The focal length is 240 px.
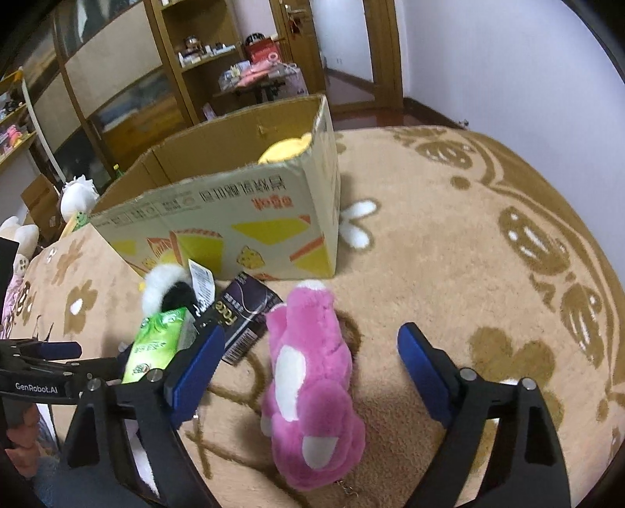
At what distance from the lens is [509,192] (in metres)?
0.221

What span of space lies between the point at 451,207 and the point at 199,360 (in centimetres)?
24.7

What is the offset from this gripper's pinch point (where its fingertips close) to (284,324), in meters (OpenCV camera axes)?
(-0.017, 0.003, 0.014)

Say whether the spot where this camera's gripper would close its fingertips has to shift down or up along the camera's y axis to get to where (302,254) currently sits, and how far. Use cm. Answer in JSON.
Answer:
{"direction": "up", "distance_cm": 4.1}

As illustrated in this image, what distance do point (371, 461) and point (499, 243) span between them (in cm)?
21.1

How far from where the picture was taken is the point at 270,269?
0.634ft

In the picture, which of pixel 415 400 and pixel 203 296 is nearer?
pixel 415 400

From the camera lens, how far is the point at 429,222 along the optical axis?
8.23 inches

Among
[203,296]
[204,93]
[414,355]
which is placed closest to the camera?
[414,355]

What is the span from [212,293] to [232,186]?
98 millimetres

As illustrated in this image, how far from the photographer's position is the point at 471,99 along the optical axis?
3.034 feet

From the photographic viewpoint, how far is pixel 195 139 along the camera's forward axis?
0.243 m

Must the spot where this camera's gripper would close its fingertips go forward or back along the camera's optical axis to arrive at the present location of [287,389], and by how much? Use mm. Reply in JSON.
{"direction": "back", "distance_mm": 22}

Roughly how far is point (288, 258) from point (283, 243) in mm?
16

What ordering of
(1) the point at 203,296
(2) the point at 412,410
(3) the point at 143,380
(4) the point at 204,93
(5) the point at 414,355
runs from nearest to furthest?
(3) the point at 143,380, (5) the point at 414,355, (2) the point at 412,410, (1) the point at 203,296, (4) the point at 204,93

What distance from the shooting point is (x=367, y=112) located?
5.464ft

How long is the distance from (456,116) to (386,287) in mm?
1606

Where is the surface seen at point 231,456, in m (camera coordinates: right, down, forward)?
(-0.056, 0.139, 0.121)

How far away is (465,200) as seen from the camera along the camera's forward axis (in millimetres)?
215

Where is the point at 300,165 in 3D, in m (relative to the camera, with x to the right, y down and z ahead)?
(-0.005, -0.049, 0.118)

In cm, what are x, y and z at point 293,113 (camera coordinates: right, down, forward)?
(-1.8, -15.1, 21.6)

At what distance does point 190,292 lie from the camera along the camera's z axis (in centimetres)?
19.9

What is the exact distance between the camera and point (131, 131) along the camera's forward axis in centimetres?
101.8

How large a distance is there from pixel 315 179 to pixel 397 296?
104 millimetres

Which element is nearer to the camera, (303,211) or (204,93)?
(303,211)

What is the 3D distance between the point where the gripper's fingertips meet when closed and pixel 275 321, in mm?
31

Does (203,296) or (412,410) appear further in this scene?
(203,296)
